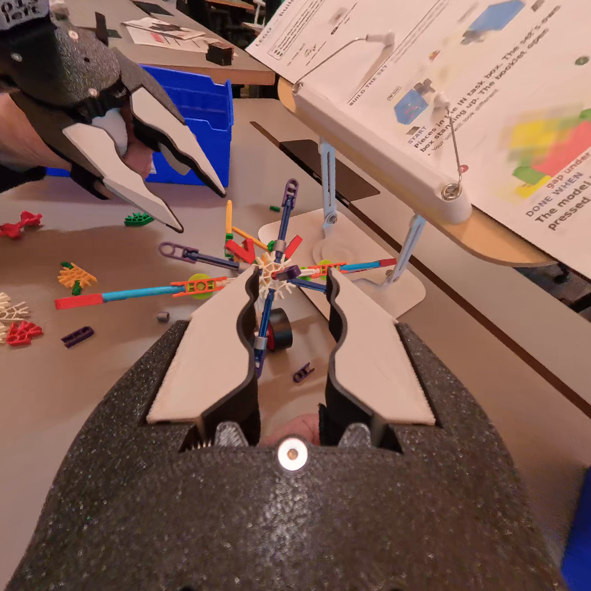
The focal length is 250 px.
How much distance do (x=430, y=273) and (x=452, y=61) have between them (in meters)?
0.259

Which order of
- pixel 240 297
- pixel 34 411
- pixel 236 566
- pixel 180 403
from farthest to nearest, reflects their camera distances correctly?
pixel 34 411 > pixel 240 297 > pixel 180 403 > pixel 236 566

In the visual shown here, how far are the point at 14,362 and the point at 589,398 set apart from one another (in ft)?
1.985

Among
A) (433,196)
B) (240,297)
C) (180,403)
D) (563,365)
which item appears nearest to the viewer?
(180,403)

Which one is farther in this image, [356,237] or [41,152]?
[356,237]

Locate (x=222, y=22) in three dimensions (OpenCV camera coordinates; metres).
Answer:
(-0.886, -3.293, 2.993)

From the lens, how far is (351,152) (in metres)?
0.228

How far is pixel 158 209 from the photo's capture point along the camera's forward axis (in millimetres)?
211

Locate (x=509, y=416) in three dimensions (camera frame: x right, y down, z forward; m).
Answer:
(0.229, 0.129, 0.265)

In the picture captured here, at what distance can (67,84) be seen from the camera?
0.185m

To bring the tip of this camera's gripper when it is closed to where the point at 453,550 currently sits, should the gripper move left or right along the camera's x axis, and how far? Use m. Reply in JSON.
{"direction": "right", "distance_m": 0.025}

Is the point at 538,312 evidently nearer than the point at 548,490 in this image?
No

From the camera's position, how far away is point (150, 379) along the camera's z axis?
0.071m

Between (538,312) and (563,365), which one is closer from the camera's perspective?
(563,365)

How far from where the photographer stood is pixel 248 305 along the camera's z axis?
0.101 metres

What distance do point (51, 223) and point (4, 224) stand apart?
4.7 cm

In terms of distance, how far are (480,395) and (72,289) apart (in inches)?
17.97

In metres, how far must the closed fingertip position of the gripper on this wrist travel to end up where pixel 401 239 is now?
0.344

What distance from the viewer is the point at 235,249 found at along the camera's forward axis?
0.186 meters

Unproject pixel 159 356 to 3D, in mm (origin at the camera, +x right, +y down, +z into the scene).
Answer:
(-43, 19, 78)

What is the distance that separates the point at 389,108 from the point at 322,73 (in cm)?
9.6

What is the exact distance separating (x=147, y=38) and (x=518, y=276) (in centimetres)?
109.2

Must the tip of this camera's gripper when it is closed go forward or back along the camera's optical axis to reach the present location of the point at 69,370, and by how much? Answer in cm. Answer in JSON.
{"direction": "forward", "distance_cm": 6.8}

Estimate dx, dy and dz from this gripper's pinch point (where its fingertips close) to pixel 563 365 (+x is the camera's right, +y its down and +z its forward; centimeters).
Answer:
(34.5, 10.5, 16.7)

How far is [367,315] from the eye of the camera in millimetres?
97

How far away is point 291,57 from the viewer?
28.6 centimetres

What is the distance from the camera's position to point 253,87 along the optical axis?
29.72 inches
